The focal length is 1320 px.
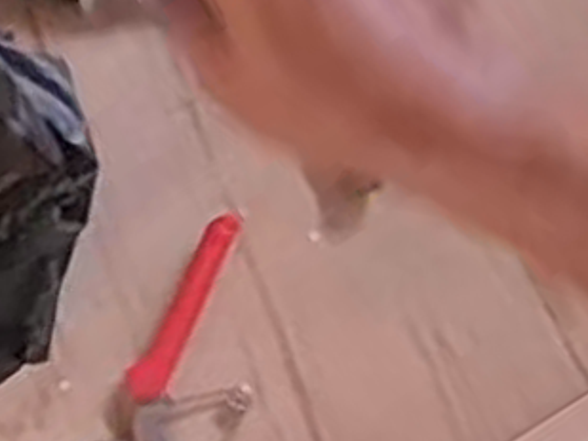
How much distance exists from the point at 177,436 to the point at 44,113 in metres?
0.181

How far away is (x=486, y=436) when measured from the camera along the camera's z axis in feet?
2.178

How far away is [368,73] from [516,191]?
0.191 ft

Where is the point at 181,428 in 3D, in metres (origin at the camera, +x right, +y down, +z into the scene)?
(-0.053, 0.099, 0.630)

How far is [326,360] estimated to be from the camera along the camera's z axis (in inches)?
25.91

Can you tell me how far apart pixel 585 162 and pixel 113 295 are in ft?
0.968

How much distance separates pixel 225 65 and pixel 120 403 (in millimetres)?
240

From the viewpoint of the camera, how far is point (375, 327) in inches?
26.30

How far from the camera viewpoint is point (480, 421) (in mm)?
665

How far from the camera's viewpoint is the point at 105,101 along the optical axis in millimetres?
654

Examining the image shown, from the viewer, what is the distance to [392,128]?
0.435 m

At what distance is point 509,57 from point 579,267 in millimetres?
313

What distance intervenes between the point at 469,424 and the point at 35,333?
0.229 metres

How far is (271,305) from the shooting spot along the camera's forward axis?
0.658m

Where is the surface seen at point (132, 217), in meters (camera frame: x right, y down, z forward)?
(-0.080, -0.001, 0.653)

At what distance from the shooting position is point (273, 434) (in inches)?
25.16

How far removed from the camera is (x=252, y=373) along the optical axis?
646 millimetres

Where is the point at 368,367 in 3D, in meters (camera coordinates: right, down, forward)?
(0.035, 0.072, 0.662)
